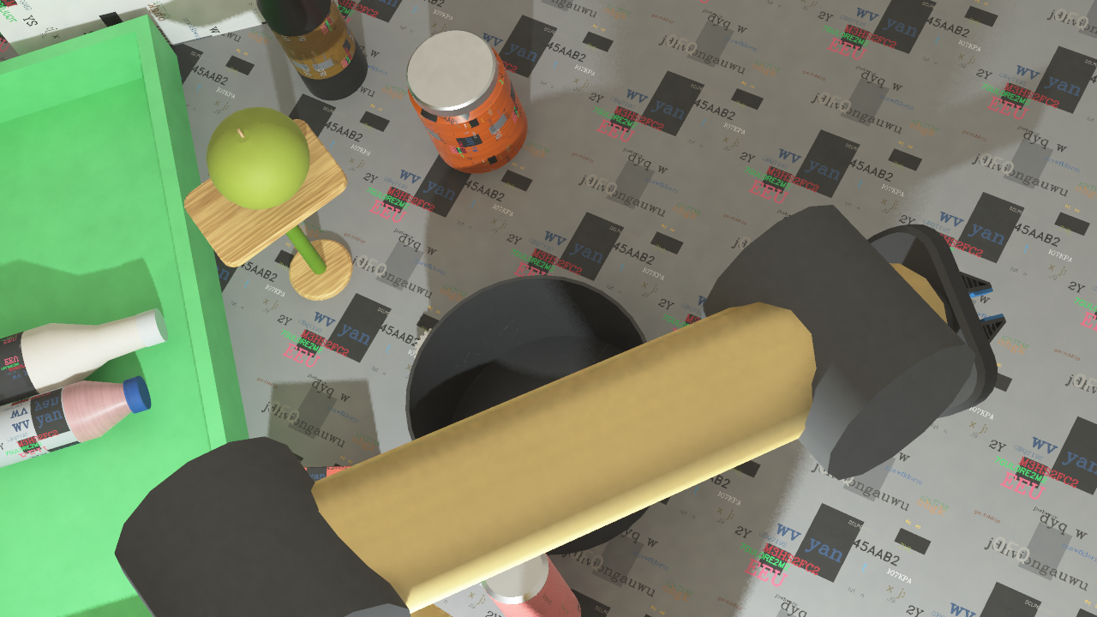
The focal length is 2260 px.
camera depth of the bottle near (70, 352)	1.93 m.
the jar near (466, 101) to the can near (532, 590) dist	0.43 m.
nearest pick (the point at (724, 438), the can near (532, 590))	The point at (724, 438).
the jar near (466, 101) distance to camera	1.87 m.
